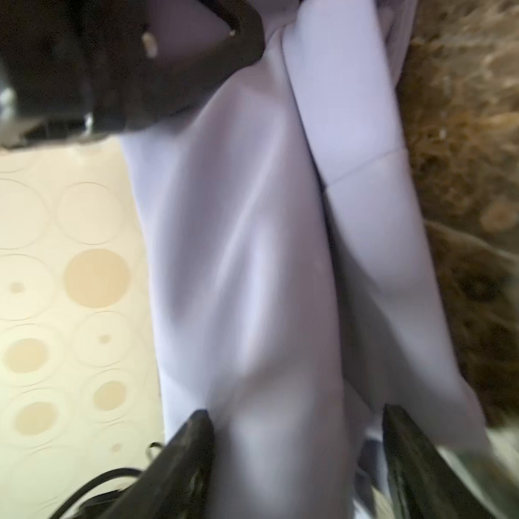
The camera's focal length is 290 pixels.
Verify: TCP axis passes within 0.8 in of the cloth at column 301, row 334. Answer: no
